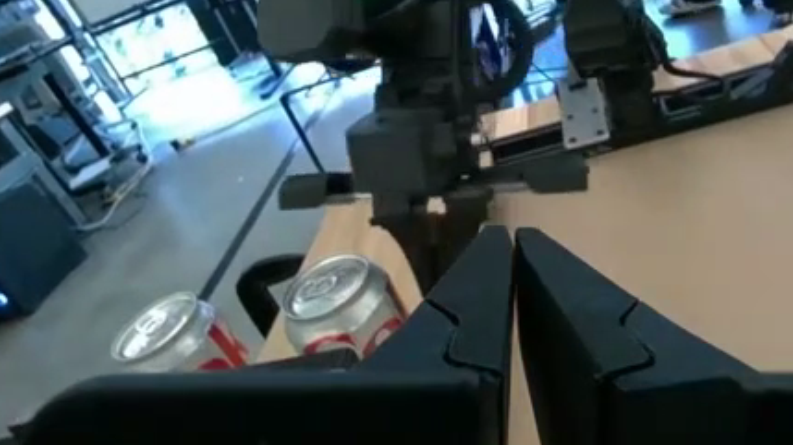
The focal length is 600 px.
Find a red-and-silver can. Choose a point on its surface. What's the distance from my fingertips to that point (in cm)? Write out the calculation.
Where the fingertips would meet: at (509, 254), depth: about 11.0 cm
Red-and-silver can: at (176, 338), depth: about 34.6 cm
Forward = object depth - fingertip depth = 34.6 - 11.0 = 23.6 cm
Right of the fingertips: about -17.2 cm
Down from the fingertips: about 9.1 cm
Straight-line distance = sqrt(forward^2 + right^2 + down^2) = sqrt(23.6^2 + (-17.2)^2 + 9.1^2) = 30.6 cm
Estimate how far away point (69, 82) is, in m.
3.554
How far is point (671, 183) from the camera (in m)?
0.580
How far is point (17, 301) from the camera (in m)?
2.503
